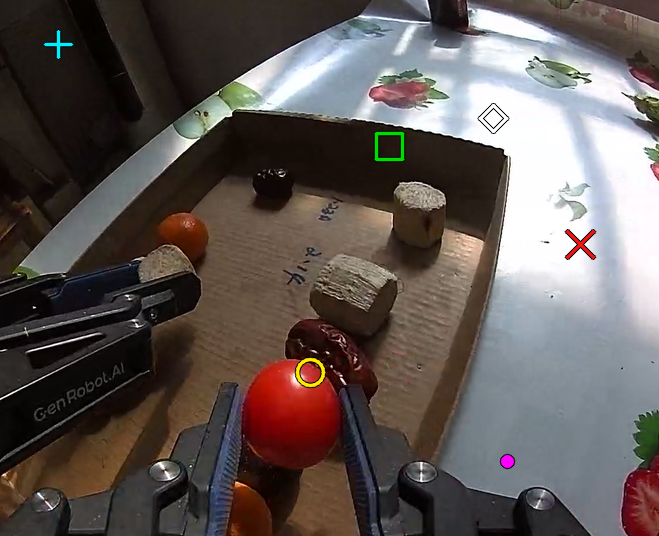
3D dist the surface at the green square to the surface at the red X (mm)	133
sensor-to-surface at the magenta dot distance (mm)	141
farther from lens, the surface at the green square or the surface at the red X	surface at the green square
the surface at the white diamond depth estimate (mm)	303
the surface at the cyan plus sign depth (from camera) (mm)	1284
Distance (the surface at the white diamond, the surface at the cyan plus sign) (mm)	1871
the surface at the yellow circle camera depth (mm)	114
